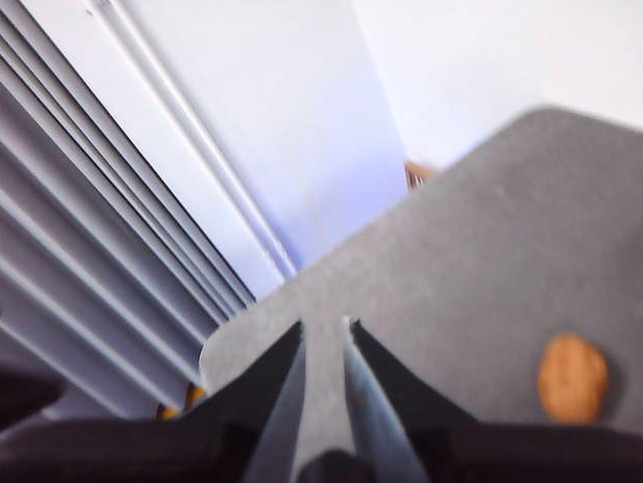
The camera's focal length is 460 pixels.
### Measure the straight-line distance from pixel (316, 299) to the potato located at (573, 379).
A. 71 cm B. 39 cm
B

### Measure the straight-line distance from pixel (233, 308) to pixel (528, 340).
A. 118 cm B. 78 cm
A

### Measure the straight-line distance from pixel (527, 190) to pixel (49, 152).
A. 410 cm B. 788 cm C. 111 cm D. 213 cm
C

### Measure the straight-line distance from pixel (496, 289) to pixel (618, 63).
A. 60 cm B. 39 cm
B

### which one is more distant pixel (496, 289) or the potato located at (573, 379)
A. pixel (496, 289) B. the potato located at (573, 379)
A

### How far is pixel (618, 63) from where the picture was taken?
A. 137 cm B. 67 cm C. 279 cm D. 33 cm
B

### From where the camera stands, is pixel (527, 190) or pixel (528, 340) closer?
A. pixel (528, 340) B. pixel (527, 190)
A

### Report the depth value at pixel (316, 299).
A. 75 cm B. 43 cm C. 24 cm
A

